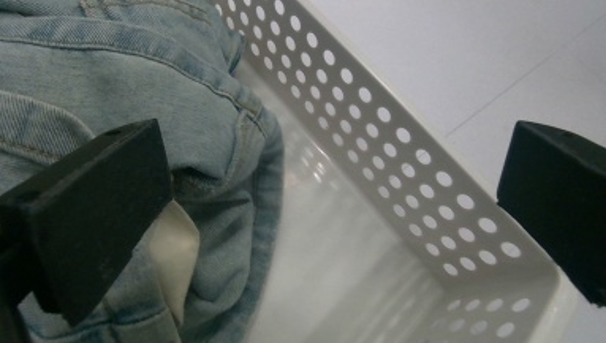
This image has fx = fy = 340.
The surface at (459,269): less than 150 millimetres from camera?
[A] No
[B] Yes
=> [A]
Of the surface at (290,116) and the jeans at (116,76), which sits deeper in the scene?
[A] the jeans at (116,76)
[B] the surface at (290,116)
=> [B]
Distance from the jeans at (116,76) to the basket wall at (401,171)?
[A] 145 millimetres
[B] 67 millimetres
[C] 98 millimetres
=> [A]
I need to know: is the surface at (108,76) nearer the camera than the surface at (315,331) is?
[A] No
[B] Yes
=> [B]
The basket wall at (401,171) or the surface at (402,81), which one's closer?
[A] the surface at (402,81)
[B] the basket wall at (401,171)
=> [B]
How much is the distance from the surface at (315,331) to the surface at (108,76)?
[A] 105 millimetres
[B] 162 millimetres
=> [B]
the depth at the surface at (519,18)?
[A] 170 millimetres
[B] 80 millimetres
[C] 363 millimetres
[D] 774 millimetres
=> [C]
How far would I have to move to get from the surface at (432,10) to the surface at (519,18) in a straight line?
[A] 107 millimetres
[B] 56 millimetres
=> [A]
